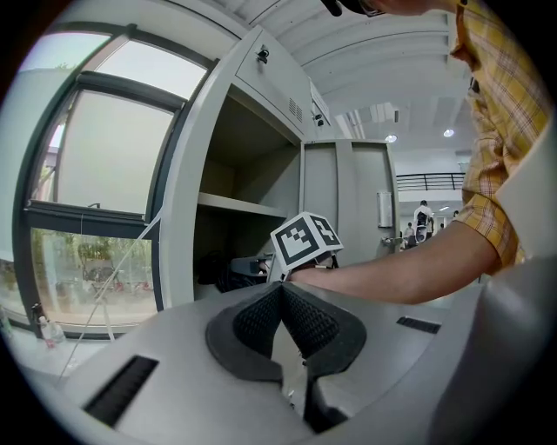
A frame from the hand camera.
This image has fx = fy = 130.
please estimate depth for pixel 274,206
430mm

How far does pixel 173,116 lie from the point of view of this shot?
589mm

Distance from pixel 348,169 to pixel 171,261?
403mm

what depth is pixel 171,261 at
128mm

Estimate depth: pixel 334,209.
323mm

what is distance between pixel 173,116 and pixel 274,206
955mm

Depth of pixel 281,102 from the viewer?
284mm

